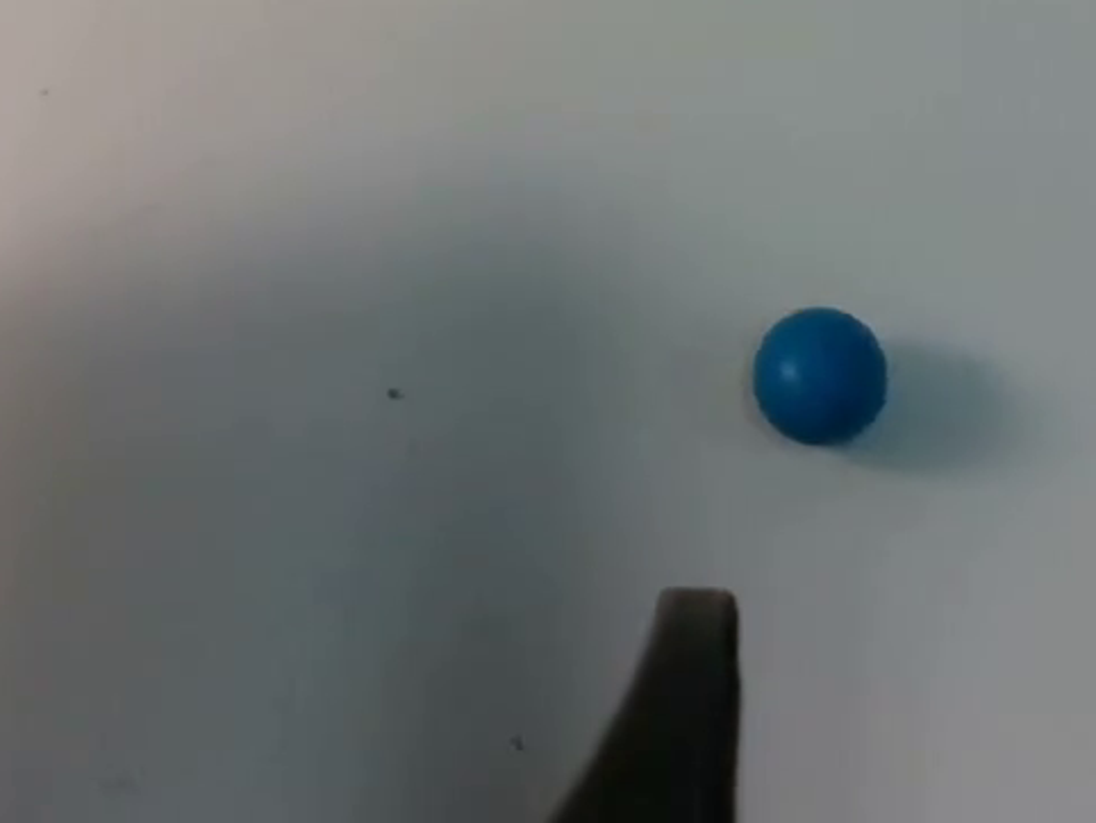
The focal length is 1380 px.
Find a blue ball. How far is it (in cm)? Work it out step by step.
Position in the image: (819, 369)
Edge pixels: (819, 308), (819, 444)
Size in the image = 444 - 308 = 136 px
Physical size ≈ 4.5 cm
Depth = focal length · physical size / size in the image = 1380 · 4.5 / 136 = 45.7 cm
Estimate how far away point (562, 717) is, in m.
0.436
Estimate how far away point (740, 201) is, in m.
0.506
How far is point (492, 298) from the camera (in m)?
0.493
